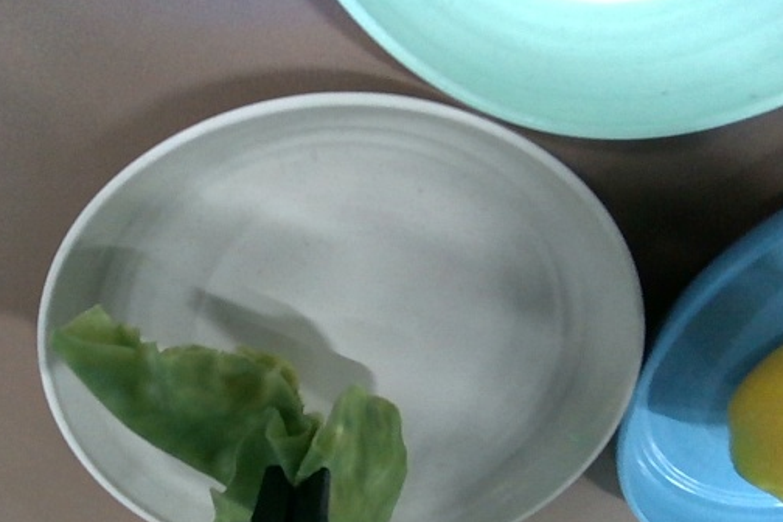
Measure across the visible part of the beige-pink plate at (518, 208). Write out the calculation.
Actual size: about 18.1 cm
Opposite edges: (42, 297), (642, 347)
Size in pixels = sqrt((642 - 42)^2 + (347 - 297)^2) = 602 px
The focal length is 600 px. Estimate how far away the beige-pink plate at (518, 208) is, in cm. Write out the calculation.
Depth = focal length * actual size / size in pixels = 600 * 18.1 / 602 = 18.0 cm
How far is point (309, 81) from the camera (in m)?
0.17
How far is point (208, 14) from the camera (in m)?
0.16
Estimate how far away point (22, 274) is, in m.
0.20
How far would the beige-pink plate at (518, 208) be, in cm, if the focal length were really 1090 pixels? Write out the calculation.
Depth = focal length * actual size / size in pixels = 1090 * 18.1 / 602 = 32.8 cm
